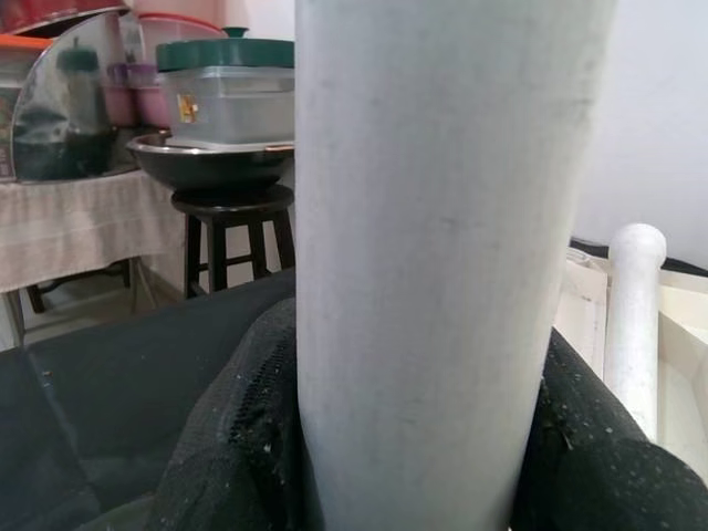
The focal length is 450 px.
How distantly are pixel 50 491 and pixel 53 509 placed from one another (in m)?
0.01

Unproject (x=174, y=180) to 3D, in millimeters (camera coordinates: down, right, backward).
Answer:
(-142, -321, -797)

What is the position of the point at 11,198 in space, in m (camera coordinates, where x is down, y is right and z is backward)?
(-0.111, -0.617, -0.803)

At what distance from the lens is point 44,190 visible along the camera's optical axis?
0.83m

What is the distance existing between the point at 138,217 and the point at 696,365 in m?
0.98

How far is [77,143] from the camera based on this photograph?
84.5cm

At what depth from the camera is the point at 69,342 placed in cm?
36.9

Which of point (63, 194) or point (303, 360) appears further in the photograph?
point (63, 194)

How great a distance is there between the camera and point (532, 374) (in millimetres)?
58

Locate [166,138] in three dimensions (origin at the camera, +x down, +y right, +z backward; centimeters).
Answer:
(-24.7, -38.1, -90.6)

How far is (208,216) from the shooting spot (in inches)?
31.37

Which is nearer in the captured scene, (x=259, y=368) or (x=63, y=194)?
(x=259, y=368)

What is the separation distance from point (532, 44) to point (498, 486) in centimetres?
5.5

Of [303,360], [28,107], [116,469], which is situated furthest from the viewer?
[28,107]

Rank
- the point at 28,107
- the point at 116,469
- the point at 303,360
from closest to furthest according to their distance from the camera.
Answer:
1. the point at 303,360
2. the point at 116,469
3. the point at 28,107

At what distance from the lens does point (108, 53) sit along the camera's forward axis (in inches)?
33.71

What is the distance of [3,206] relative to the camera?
0.80m

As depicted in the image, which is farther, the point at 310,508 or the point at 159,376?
the point at 159,376

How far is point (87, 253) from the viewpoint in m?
0.92

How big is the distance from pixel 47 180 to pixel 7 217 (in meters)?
0.09

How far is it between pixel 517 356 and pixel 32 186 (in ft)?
3.25

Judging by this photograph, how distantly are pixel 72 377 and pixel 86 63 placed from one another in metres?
0.73

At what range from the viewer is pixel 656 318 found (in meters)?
0.36
